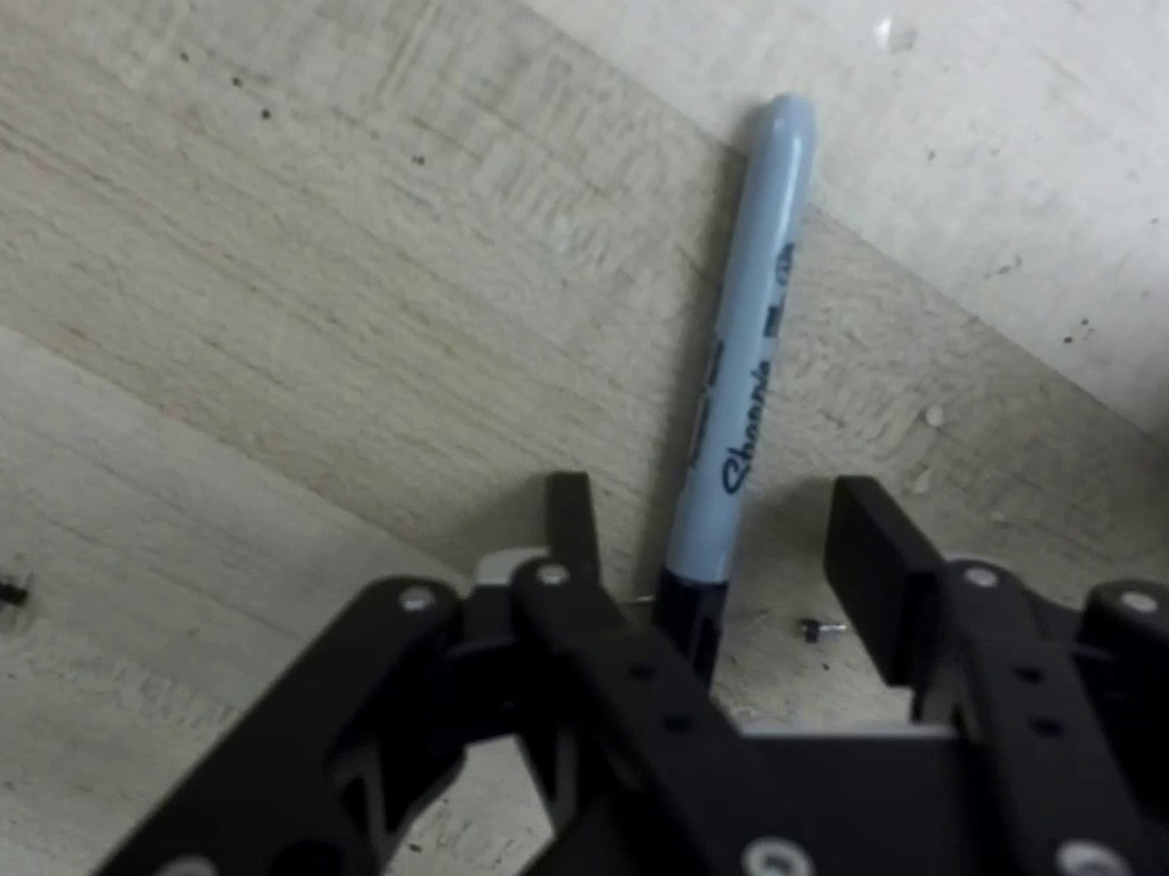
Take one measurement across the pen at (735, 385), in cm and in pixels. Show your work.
True size: about 1.1 cm
Edges: (705, 379), (766, 391)
Size in the image = sqrt((766 - 705)^2 + (391 - 379)^2) = 62 px
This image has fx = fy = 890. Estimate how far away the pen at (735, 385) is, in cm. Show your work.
Distance from the camera = focal length * true size / size in the image = 890 * 1.1 / 62 = 15.8 cm
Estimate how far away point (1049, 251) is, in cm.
16.8
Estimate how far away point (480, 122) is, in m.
0.155
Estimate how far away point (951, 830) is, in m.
0.083
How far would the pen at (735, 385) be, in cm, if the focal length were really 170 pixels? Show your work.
Distance from the camera = focal length * true size / size in the image = 170 * 1.1 / 62 = 3.0 cm
